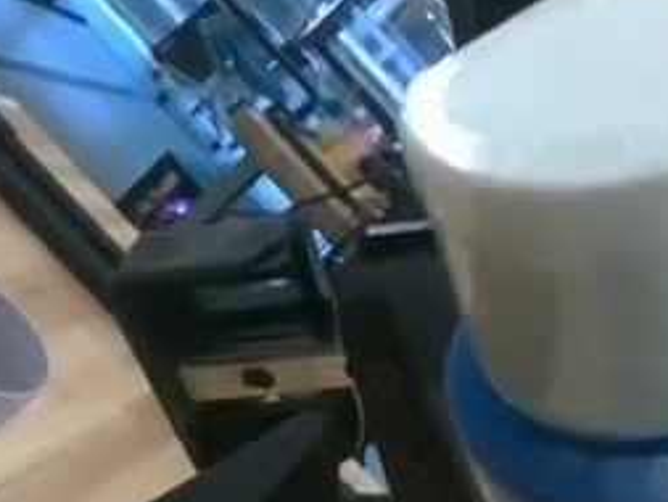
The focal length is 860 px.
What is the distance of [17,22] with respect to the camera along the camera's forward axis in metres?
4.203

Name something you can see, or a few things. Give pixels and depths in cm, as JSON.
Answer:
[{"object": "white cap", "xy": [634, 217], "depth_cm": 5.3}]

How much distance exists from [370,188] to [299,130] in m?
0.306

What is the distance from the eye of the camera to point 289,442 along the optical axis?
95mm

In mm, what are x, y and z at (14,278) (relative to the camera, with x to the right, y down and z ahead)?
(-240, 23, 715)

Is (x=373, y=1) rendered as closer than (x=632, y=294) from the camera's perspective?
No

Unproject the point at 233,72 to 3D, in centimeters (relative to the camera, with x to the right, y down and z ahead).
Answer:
(-48.8, -91.5, 463.5)

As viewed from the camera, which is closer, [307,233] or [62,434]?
[307,233]

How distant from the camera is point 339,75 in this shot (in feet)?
14.969

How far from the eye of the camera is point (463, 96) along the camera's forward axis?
6.4cm

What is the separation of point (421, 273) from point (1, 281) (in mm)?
613

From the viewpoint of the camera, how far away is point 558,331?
6.0 centimetres

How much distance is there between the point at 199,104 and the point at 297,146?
2523 millimetres

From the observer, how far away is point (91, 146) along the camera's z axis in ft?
12.129

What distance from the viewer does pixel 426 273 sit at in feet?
0.456

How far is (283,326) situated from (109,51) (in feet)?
16.392

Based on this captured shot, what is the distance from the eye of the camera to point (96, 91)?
4.299 m

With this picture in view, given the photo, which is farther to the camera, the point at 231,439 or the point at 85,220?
the point at 85,220
